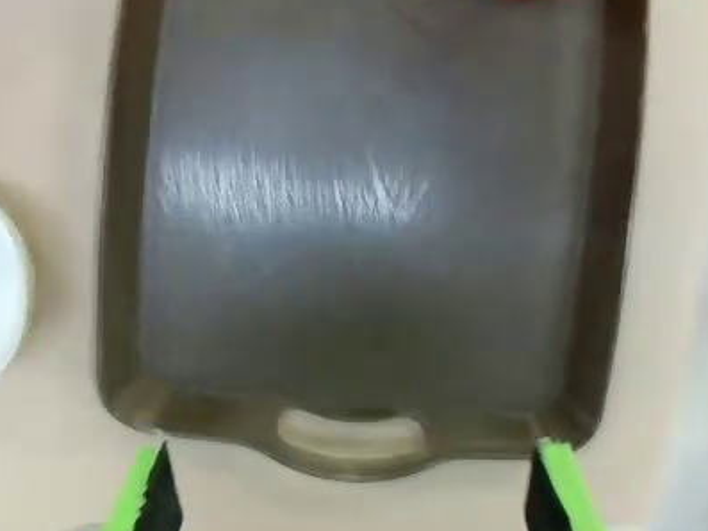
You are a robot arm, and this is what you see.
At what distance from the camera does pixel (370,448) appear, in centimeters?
36.2

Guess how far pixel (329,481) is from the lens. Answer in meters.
0.376

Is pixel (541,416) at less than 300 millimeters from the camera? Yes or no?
No

